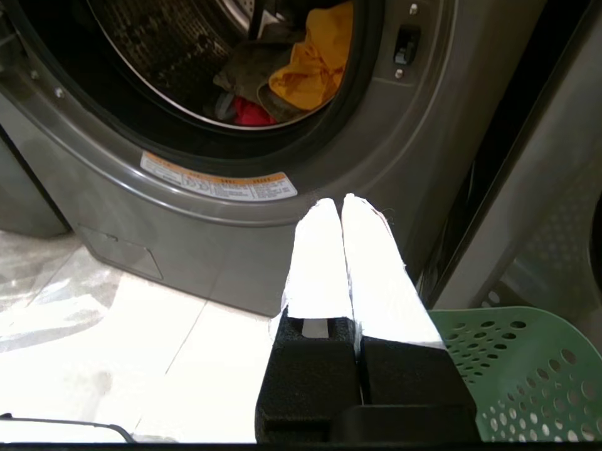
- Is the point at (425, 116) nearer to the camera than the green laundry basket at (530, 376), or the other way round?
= point at (425, 116)
